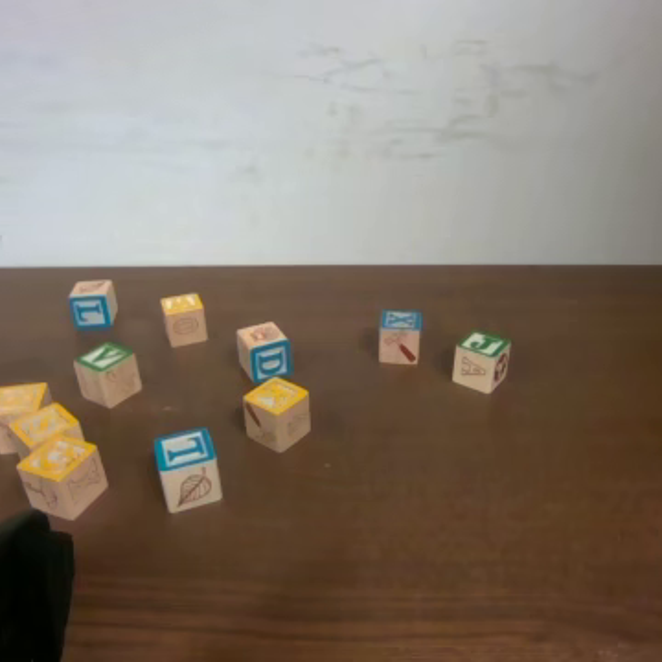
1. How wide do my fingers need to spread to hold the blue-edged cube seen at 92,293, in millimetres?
36mm
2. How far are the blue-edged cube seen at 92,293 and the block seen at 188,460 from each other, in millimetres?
238mm
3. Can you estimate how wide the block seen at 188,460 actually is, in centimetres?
2.9cm
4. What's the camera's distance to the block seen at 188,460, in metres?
0.322m
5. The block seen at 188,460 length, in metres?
0.042m
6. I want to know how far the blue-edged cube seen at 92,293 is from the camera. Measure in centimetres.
49.6cm
